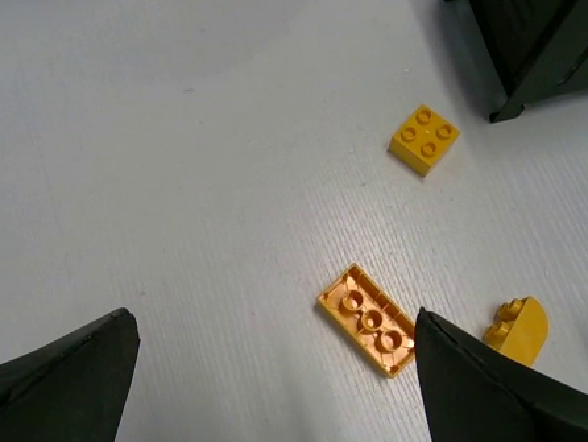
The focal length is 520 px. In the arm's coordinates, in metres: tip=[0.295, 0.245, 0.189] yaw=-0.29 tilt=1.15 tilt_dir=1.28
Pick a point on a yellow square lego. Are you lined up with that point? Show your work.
Yellow square lego: at (426, 135)
Going straight down, the gripper lands at: (288, 365)
Gap right in the picture ~ 0.087 m
Gap up in the picture ~ 0.143 m
Picture right, in the arm's axes = (cos(yaw), sin(yaw)) = (cos(-0.29), sin(-0.29)) = (0.958, -0.286)
Picture up, in the arm's axes = (-sin(yaw), cos(yaw)) = (0.286, 0.958)
Move = gap right * picture right + gap up * picture up = 0.087 * (0.958, -0.286) + 0.143 * (0.286, 0.958) = (0.124, 0.112) m
Goal = tip + move = (0.295, 0.245) + (0.124, 0.112) = (0.419, 0.357) m
Distance to move = sqrt(0.124**2 + 0.112**2) = 0.167 m
Lined up (within 0.02 m)? 0.167 >= 0.02, so no
